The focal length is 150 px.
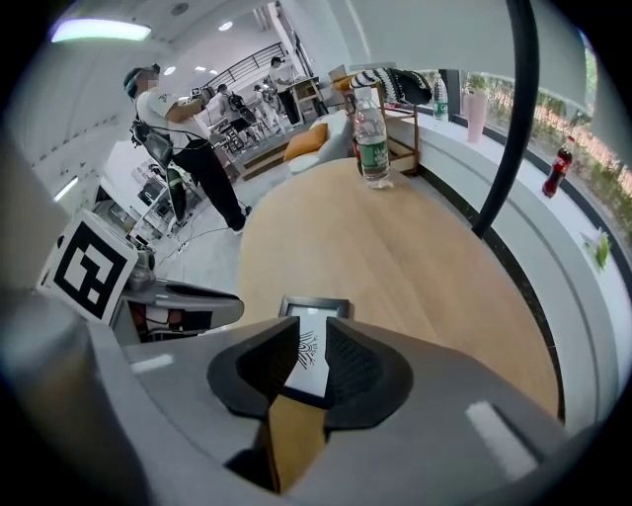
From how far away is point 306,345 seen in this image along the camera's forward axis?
0.648ft

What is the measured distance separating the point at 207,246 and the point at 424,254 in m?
1.916

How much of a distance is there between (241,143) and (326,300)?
4861mm

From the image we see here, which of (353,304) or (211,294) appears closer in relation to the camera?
(211,294)

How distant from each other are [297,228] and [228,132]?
15.990 feet

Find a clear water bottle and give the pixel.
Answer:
[370, 138]

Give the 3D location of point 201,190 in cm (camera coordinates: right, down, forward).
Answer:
(-266.5, -130.4, 281.7)

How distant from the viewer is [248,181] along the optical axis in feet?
7.338

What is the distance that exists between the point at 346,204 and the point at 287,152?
160.2 cm

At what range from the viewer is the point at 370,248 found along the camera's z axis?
26.2 cm

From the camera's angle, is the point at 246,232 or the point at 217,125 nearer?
the point at 246,232

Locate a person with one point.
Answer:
(173,128)

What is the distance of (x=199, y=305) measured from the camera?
0.118m

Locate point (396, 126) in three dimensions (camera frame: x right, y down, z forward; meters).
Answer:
(0.640, -0.973, 0.934)

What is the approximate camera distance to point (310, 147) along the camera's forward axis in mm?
1382

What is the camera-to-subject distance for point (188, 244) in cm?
176.1

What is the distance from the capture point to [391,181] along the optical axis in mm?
353

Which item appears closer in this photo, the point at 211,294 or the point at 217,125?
the point at 211,294

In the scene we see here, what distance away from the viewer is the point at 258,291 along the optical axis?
29.3 centimetres
